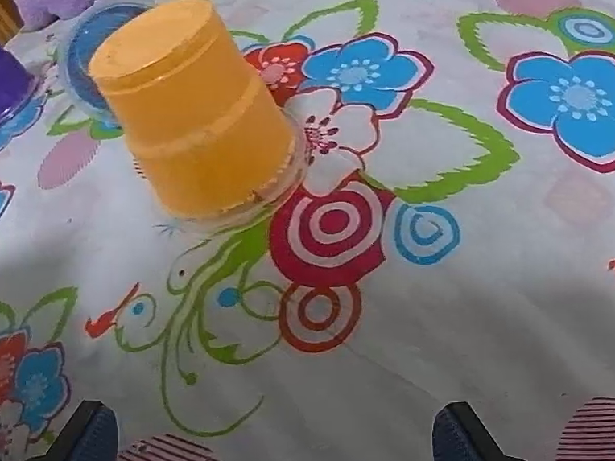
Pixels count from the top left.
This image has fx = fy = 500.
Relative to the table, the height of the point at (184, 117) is 2.1 inches.
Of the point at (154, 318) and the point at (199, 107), the point at (199, 107) is higher.
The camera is 5.7 inches above the table.
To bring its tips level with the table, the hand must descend 1.0 inches.
